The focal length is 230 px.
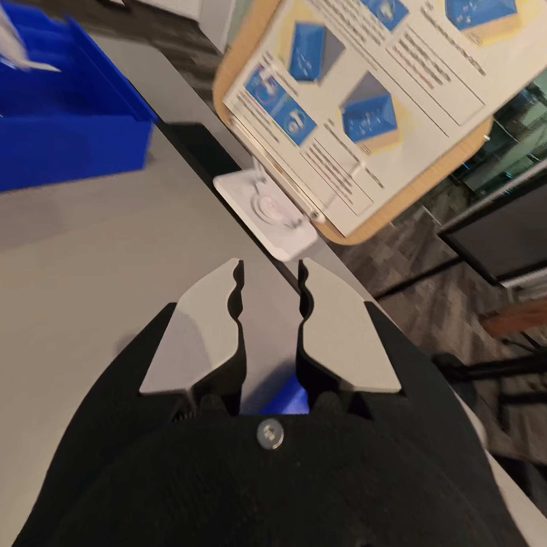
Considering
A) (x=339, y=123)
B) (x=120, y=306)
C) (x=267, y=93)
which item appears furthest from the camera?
(x=267, y=93)

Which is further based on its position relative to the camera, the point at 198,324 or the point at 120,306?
the point at 120,306

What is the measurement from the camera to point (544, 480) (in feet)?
2.193

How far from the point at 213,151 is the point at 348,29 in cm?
33.2

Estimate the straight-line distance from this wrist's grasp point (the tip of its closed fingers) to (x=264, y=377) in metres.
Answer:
0.246

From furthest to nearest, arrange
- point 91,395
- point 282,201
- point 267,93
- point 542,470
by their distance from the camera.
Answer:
1. point 542,470
2. point 282,201
3. point 267,93
4. point 91,395

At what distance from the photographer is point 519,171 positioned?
4358 mm

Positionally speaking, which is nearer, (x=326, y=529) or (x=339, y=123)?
(x=326, y=529)

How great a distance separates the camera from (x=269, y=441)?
0.053m

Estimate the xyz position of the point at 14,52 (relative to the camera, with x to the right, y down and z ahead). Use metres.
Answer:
(-0.278, -0.237, 0.246)

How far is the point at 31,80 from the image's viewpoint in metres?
0.362

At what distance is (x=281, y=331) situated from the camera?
1.261 ft

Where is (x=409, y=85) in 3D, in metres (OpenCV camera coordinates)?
(0.162, -0.223, 0.273)

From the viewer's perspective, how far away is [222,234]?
0.423 m

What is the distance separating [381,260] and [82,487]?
7.441 feet

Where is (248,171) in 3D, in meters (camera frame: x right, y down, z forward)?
(-0.058, -0.241, 0.540)

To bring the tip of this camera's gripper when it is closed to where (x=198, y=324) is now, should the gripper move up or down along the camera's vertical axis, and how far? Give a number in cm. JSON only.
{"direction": "down", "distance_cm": 2.5}

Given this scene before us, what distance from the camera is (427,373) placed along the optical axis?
0.219 feet

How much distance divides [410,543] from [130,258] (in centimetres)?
37.0

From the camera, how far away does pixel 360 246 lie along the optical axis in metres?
2.022

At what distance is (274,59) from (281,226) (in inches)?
10.61

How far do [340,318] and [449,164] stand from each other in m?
0.309

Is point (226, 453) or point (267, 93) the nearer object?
point (226, 453)

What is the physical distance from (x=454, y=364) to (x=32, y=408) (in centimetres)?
220.6

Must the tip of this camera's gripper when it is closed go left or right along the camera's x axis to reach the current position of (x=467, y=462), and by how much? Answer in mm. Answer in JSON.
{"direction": "right", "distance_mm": 43}

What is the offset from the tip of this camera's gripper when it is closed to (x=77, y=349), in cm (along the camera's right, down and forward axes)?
(-21.4, 9.0, 10.6)

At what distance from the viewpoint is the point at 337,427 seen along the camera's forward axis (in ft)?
0.168
